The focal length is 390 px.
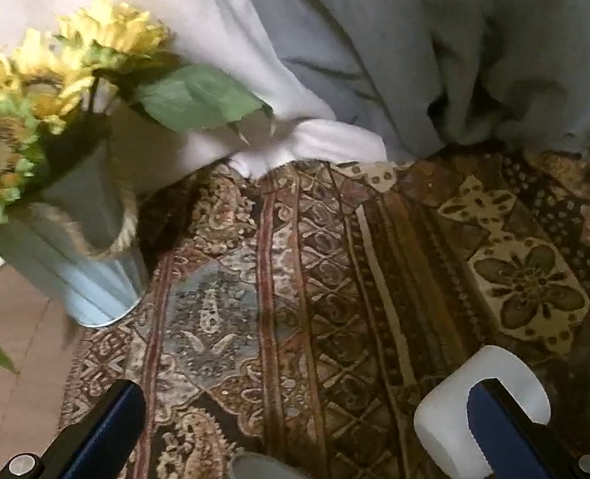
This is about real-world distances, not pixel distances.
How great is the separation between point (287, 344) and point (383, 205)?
0.604 ft

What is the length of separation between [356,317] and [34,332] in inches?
13.48

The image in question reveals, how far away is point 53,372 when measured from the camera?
311mm

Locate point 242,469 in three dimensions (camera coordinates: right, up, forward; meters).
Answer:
(-0.030, -0.126, 0.188)

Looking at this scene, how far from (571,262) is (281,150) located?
0.332 meters

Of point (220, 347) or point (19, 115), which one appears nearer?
point (19, 115)

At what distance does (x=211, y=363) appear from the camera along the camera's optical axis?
0.977ft

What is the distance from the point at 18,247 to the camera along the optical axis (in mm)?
242

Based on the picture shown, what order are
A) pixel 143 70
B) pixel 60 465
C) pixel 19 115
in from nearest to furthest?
pixel 60 465 → pixel 19 115 → pixel 143 70

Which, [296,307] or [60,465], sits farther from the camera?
[296,307]

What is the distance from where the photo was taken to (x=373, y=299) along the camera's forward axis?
31.9 cm

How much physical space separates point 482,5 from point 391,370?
0.316 m

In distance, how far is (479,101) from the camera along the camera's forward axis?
1.187 ft

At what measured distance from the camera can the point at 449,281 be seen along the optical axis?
0.320 meters

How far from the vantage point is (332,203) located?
1.371 feet

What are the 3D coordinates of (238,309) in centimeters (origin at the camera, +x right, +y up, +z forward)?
(-4.9, -6.0, 33.3)

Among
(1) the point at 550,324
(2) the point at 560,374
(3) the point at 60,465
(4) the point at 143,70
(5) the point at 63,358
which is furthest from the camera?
(5) the point at 63,358

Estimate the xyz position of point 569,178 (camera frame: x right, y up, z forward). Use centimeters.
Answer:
(31.6, 7.8, 37.1)

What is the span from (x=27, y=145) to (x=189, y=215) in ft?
0.905

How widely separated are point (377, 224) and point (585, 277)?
0.217 meters

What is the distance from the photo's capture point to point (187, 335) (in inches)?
12.61

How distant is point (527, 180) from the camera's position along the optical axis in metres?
0.399

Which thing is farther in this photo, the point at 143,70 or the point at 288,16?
the point at 288,16
